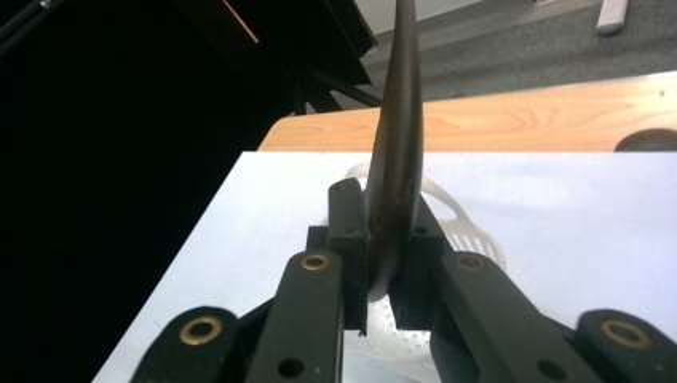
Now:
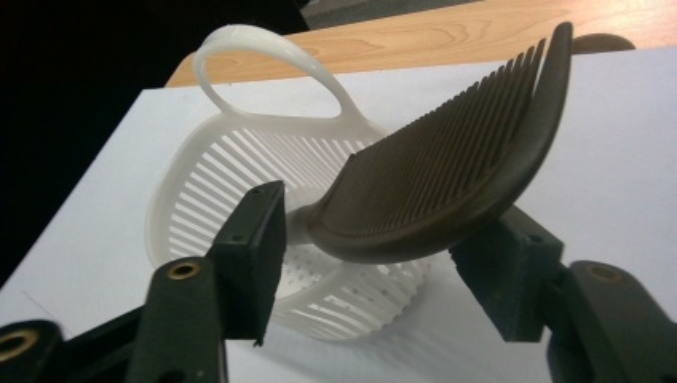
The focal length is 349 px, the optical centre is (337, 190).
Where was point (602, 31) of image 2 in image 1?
[666, 126]
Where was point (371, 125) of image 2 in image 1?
[481, 231]
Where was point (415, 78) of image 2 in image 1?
[493, 162]
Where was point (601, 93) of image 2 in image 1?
[666, 189]
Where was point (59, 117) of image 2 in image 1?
[157, 164]
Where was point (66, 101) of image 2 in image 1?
[163, 150]
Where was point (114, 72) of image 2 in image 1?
[200, 124]
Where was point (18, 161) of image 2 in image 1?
[125, 202]
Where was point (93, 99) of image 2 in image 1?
[183, 148]
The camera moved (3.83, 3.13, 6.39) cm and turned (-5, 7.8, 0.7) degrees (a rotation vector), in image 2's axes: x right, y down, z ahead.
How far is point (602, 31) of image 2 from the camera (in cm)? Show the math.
Same point in image 1: (666, 126)
Lens distortion: small
Corrected for the turn = (666, 126) rotated by (5, -7.8, -0.7) degrees = (590, 99)
Shift in y = 99 - 31 = 68 px
Pixels from centre = 99 - 190 = -91 px
Depth = (focal length · move down - pixels from centre · move ahead) / shift = (349 · 3.13 - (-91) · 6.39) / 68 = (1092.37 - (-581.49)) / 68 = 1673.86 / 68 = 24.6 cm
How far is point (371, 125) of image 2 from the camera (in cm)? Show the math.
Same point in image 1: (481, 231)
Lens distortion: small
Corrected for the turn = (481, 231) rotated by (5, -7.8, -0.7) degrees = (428, 198)
Shift in y = 198 - 125 = 73 px
Pixels from centre = 198 - 190 = 8 px
Depth = (focal length · move down - pixels from centre · move ahead) / shift = (349 · 3.13 - 8 · 6.39) / 73 = (1092.37 - 51.12) / 73 = 1041.25 / 73 = 14.3 cm
